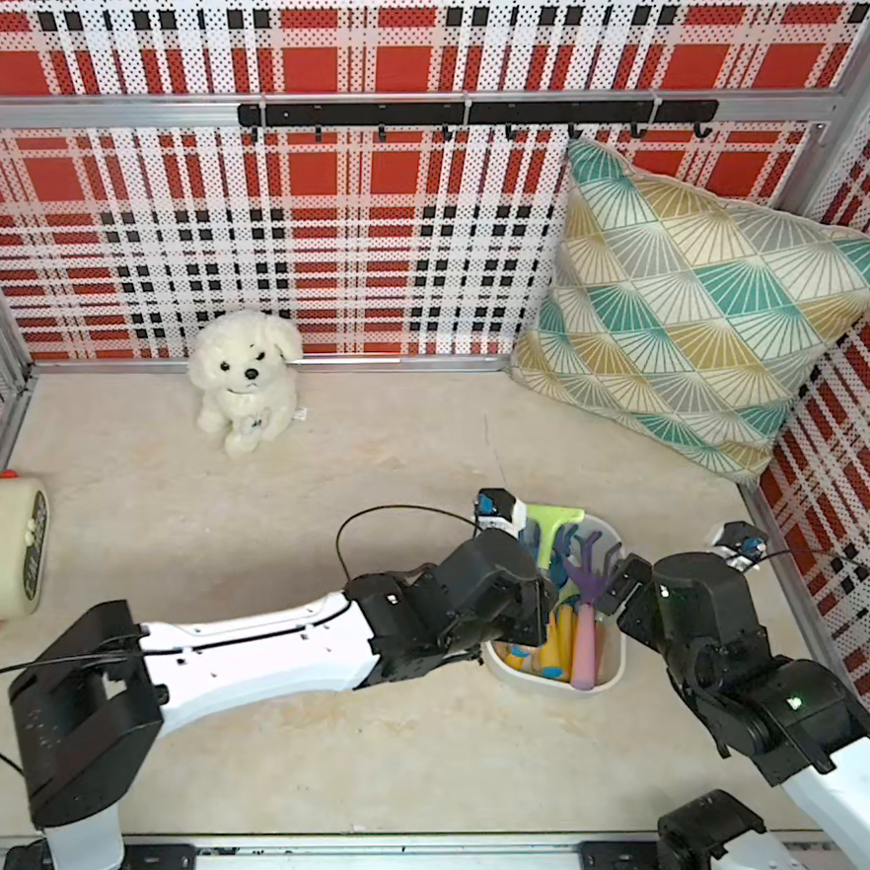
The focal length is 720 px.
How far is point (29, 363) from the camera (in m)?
1.285
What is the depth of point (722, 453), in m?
1.046
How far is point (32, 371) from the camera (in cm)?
127.2
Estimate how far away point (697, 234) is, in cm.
89.8
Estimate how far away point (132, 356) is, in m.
1.289
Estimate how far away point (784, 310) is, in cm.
87.3
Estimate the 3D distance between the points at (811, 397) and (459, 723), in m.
0.671
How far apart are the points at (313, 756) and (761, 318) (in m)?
0.753
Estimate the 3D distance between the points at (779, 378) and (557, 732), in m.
0.523
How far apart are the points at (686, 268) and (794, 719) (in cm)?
58.7
